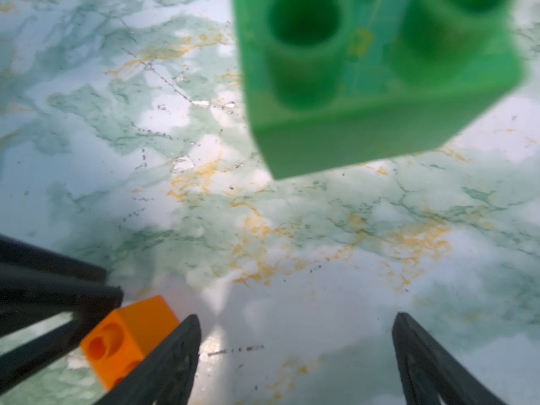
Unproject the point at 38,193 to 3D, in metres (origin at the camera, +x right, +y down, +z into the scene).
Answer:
(-0.133, -0.005, 0.145)

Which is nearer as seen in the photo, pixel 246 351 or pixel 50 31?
pixel 246 351

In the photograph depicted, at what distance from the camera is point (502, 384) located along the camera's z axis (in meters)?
0.09

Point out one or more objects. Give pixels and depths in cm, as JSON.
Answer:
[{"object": "orange brick", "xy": [130, 333], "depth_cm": 9.3}]

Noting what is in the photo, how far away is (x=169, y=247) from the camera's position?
12.8 cm

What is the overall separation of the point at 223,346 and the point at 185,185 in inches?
3.20

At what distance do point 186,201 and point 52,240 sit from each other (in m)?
0.08

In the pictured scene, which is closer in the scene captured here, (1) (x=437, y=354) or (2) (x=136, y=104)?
(1) (x=437, y=354)

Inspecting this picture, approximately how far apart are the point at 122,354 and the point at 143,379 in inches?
1.49

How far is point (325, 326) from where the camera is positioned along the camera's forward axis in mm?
110

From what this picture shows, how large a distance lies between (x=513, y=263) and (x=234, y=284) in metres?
0.14

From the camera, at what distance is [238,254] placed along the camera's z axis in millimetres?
122

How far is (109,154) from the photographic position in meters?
0.14

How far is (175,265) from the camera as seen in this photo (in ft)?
0.41

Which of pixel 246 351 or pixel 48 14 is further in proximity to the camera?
pixel 48 14

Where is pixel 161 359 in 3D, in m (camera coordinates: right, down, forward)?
(-0.031, 0.043, 0.070)

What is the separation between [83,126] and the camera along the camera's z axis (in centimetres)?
14.9

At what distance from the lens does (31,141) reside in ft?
0.50
